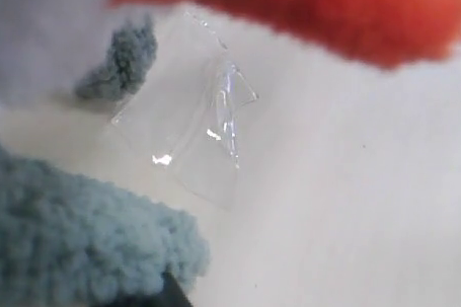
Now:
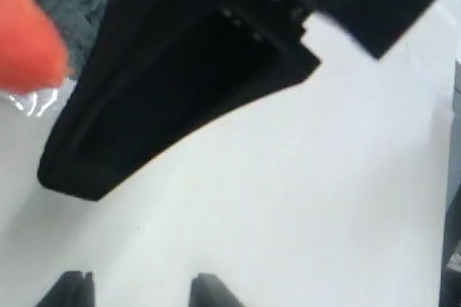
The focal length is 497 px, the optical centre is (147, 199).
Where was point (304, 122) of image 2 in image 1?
[415, 178]
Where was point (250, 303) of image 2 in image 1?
out of view
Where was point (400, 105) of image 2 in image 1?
out of view
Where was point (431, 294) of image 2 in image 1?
out of view
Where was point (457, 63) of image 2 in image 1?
out of view
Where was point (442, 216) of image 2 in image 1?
out of view
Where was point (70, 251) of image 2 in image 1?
hidden
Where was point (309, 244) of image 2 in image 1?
out of view
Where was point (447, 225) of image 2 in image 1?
out of view
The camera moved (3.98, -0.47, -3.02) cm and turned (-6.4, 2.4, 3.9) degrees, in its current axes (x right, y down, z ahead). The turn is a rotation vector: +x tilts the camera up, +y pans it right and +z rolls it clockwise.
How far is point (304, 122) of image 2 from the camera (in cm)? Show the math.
In image 1: (415, 178)
Lens distortion: small
Corrected for the turn = (415, 178) rotated by (6.4, -2.4, -3.9) degrees = (388, 106)
Parallax in x = 388 − 304 = 84 px
Pixels from centre = 388 − 147 = 241 px
Depth = (focal length × move right − pixels from centre × move ahead) / parallax = (497 × 3.98 − 241 × (-3.02)) / 84 = (1978.06 − (-727.82)) / 84 = 2705.88 / 84 = 32.2 cm
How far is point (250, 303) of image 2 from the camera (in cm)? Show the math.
In image 1: out of view, so can't triangulate
Depth by eye ≈ 25.3 cm
